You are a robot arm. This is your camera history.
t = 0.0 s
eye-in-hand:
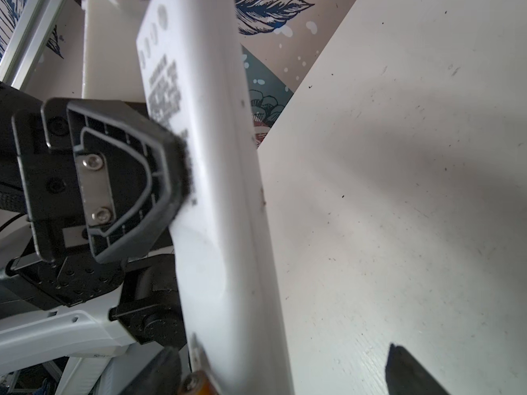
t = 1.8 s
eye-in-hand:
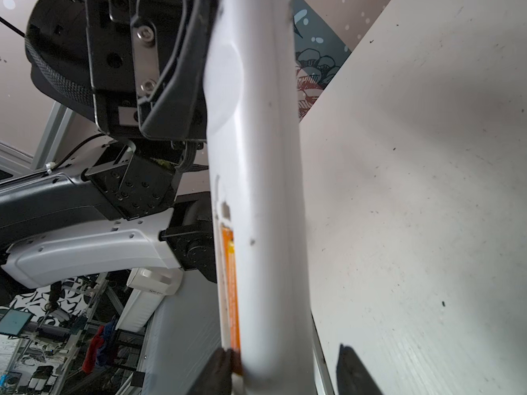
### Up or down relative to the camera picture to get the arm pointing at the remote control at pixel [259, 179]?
up

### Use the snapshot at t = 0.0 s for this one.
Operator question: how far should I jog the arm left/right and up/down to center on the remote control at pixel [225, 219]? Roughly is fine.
left by 14 millimeters, up by 54 millimeters

